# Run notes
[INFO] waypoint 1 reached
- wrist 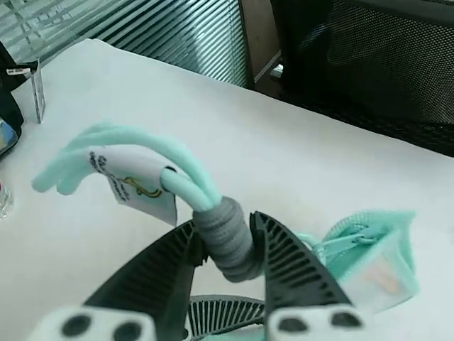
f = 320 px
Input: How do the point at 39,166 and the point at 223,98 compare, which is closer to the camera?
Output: the point at 39,166
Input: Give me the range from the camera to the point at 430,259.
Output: 38.2 centimetres
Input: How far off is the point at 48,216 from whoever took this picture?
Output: 43.7 centimetres
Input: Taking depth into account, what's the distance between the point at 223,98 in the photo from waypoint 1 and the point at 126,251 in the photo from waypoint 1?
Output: 30.5 centimetres
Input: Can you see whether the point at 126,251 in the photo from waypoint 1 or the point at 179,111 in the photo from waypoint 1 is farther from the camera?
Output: the point at 179,111 in the photo from waypoint 1
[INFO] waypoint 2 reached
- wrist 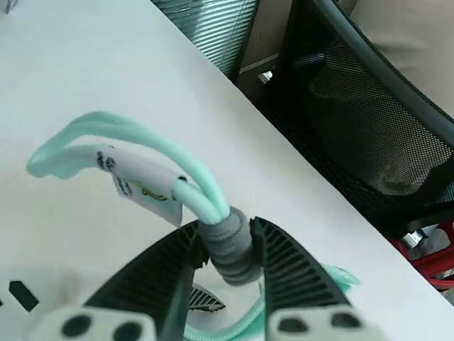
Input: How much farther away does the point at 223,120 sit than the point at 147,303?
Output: 41.4 centimetres
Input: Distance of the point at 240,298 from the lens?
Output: 39.0 centimetres
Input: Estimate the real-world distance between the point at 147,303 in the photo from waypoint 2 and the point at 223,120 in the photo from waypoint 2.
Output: 42.9 centimetres
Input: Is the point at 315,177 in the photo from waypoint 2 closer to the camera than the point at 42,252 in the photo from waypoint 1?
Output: nope
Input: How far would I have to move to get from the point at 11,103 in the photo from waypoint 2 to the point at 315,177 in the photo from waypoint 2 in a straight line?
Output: 43.1 centimetres
